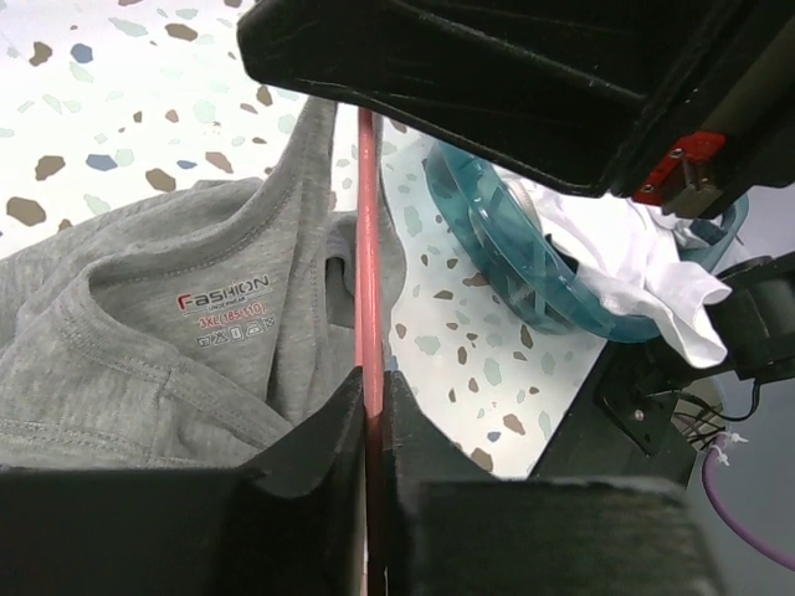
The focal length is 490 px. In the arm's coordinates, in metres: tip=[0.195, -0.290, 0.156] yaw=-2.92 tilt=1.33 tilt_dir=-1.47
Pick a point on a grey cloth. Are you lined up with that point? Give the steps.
Grey cloth: pixel (169, 338)
Going straight down, the gripper lands at: (270, 453)
Offset right in the picture ≈ -0.061 m
Offset up in the picture ≈ 0.028 m
Picture right, in the arm's axes = (cos(yaw), sin(yaw)) = (cos(-2.92), sin(-2.92)) = (-0.976, -0.220)
Picture up, in the arm's axes = (-sin(yaw), cos(yaw)) = (0.220, -0.976)
Move = offset right * picture right + offset up * picture up = -0.061 * (-0.976, -0.220) + 0.028 * (0.220, -0.976) = (0.066, -0.014) m
Target = tip + move = (0.195, -0.290) + (0.066, -0.014) = (0.261, -0.304) m
Distance to move = sqrt(0.066^2 + (-0.014)^2) = 0.067 m
Lined up (within 0.02 m)? 0.067 >= 0.02, so no
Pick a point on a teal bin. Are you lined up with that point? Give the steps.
Teal bin: pixel (523, 267)
Going straight down, the gripper lands at: (270, 453)
Offset right in the picture ≈ 0.139 m
Offset up in the picture ≈ 0.119 m
Picture right, in the arm's axes = (cos(yaw), sin(yaw)) = (cos(-2.92), sin(-2.92)) = (-0.976, -0.220)
Picture up, in the arm's axes = (-sin(yaw), cos(yaw)) = (0.220, -0.976)
Move = offset right * picture right + offset up * picture up = 0.139 * (-0.976, -0.220) + 0.119 * (0.220, -0.976) = (-0.109, -0.147) m
Target = tip + move = (0.195, -0.290) + (-0.109, -0.147) = (0.086, -0.437) m
Distance to move = sqrt((-0.109)^2 + (-0.147)^2) = 0.183 m
Lined up (within 0.02 m)? 0.183 >= 0.02, so no
